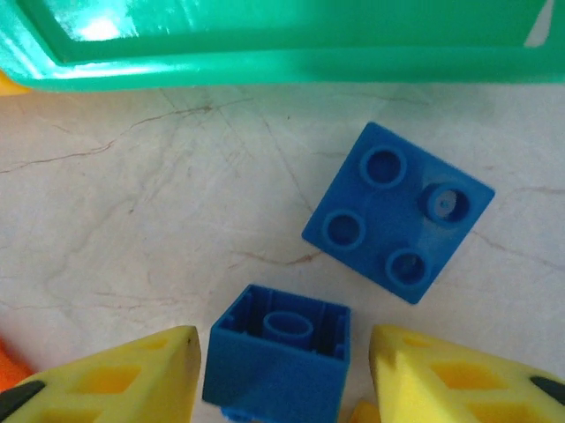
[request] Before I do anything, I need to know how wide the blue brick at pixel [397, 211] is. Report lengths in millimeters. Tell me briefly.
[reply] Close to 31 millimetres.
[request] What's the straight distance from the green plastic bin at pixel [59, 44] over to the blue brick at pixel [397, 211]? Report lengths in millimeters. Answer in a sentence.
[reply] They're about 78 millimetres apart.
